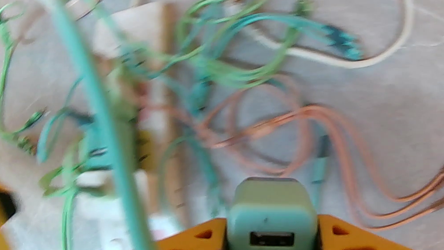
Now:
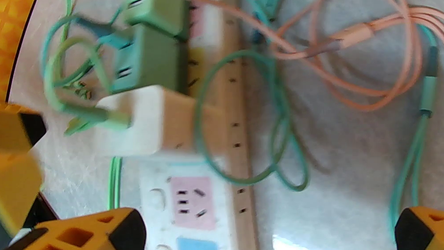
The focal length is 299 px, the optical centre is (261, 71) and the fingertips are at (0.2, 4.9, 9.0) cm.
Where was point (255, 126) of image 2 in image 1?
[190, 190]
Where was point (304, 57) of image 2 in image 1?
[227, 143]
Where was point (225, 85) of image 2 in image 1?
[169, 161]
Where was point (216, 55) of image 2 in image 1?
[160, 137]
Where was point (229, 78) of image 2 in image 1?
[172, 156]
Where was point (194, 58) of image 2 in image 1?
[143, 137]
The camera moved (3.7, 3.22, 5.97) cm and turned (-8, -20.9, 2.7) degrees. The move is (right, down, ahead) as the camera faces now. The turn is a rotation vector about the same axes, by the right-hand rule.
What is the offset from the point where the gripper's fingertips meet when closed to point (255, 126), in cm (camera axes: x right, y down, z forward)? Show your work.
Same point in image 1: (190, 190)
Lens distortion: too large to triangulate
Depth by eye ≈ 19.6 cm
Right of the camera = (x - centre x) * depth / focal length = (255 - 261) * 19.6 / 299 = -0.4 cm
Down from the camera = (y - centre y) * depth / focal length = (126 - 71) * 19.6 / 299 = 3.6 cm
Offset = (right, down, depth) - fingertips = (-0.4, 3.6, 19.6) - (0.2, 4.9, 9.0) = (-0.6, -1.3, 10.6) cm
Would the fingertips close on that exact spot? no
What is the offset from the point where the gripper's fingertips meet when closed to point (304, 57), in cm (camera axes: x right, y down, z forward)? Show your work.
Same point in image 1: (227, 143)
Lens distortion: small
Without the rotation = (227, 143) rotated by (8, 20.9, -2.7) degrees = (340, 100)
Disparity in y = 100 - 57 = 43 px
Pixels from centre = 100 - 71 = 29 px
Depth = (focal length * move down - pixels from centre * move ahead) / disparity = (299 * 3.22 - 29 * 5.97) / 43 = (962.78 - 173.13) / 43 = 789.65 / 43 = 18.4 cm
Right of the camera = (x - centre x) * depth / focal length = (304 - 261) * 18.4 / 299 = 2.6 cm
Down from the camera = (y - centre y) * depth / focal length = (57 - 71) * 18.4 / 299 = -0.9 cm
Offset = (right, down, depth) - fingertips = (2.6, -0.9, 18.4) - (0.2, 4.9, 9.0) = (2.4, -5.8, 9.4) cm
Would the fingertips close on that exact spot? no
